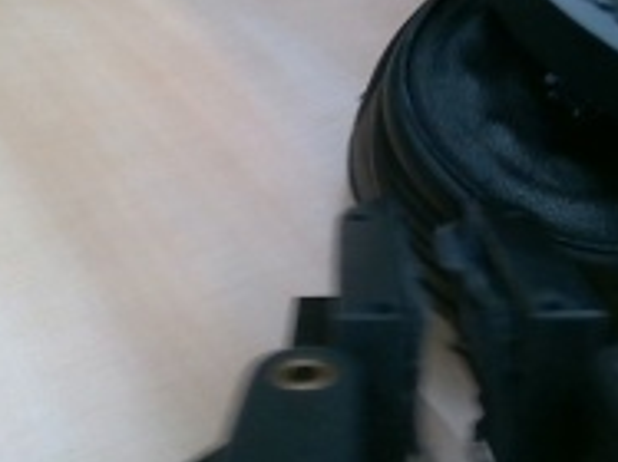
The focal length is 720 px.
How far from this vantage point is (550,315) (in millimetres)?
66

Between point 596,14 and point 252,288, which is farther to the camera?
point 252,288

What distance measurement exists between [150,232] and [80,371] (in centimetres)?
2.8

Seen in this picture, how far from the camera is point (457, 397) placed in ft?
0.34

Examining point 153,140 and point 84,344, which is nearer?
point 84,344

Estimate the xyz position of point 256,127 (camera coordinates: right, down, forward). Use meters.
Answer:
(-0.011, -0.021, 0.148)

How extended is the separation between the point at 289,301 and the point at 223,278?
13 mm

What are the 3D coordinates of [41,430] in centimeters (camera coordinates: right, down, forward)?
(-4.2, 3.2, 12.0)

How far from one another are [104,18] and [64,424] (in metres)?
0.09

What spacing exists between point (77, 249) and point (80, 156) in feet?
0.07

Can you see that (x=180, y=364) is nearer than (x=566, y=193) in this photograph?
No

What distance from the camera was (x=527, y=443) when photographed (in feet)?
0.23

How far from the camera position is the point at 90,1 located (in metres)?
0.17

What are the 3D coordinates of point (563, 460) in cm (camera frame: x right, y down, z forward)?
(2.5, 2.2, 6.9)

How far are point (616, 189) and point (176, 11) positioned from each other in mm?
111

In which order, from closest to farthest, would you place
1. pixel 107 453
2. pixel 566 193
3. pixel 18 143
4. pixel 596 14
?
pixel 596 14
pixel 566 193
pixel 107 453
pixel 18 143

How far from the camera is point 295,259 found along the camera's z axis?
0.440ft

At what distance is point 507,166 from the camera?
0.299ft

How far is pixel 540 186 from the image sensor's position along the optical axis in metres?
0.09

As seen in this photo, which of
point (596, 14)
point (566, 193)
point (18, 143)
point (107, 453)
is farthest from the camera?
point (18, 143)

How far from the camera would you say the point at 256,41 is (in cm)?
16.0

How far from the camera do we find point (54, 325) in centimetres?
12.8
